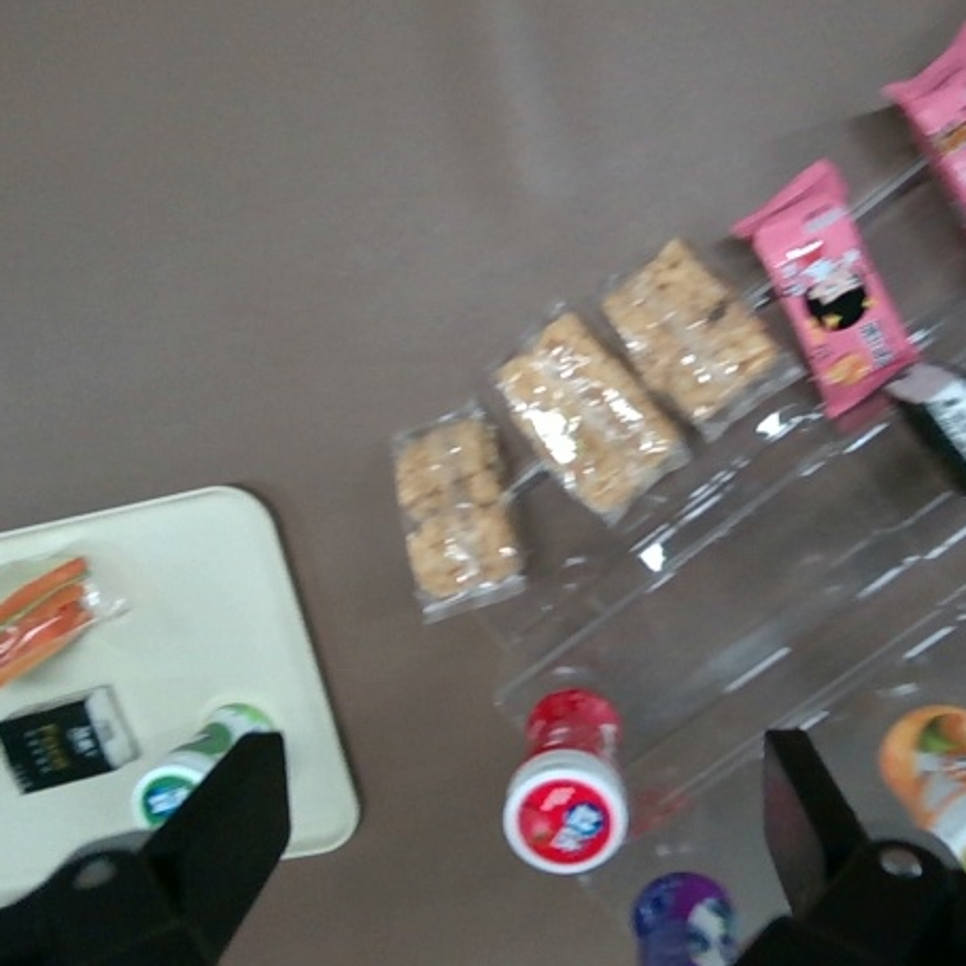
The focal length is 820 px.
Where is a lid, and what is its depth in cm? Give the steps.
Position in the image: (567, 801)
Edges: (504, 812), (627, 812)
Apparent size = 627 - 504 = 123 px
Physical size: about 5.7 cm
Distance from the camera = focal length * physical size / apparent size = 820 * 5.7 / 123 = 38.0 cm
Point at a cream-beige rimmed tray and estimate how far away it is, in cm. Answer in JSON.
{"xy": [209, 635], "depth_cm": 55.1}
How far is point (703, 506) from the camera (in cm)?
51.4
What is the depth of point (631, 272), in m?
0.492
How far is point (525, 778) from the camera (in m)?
0.375
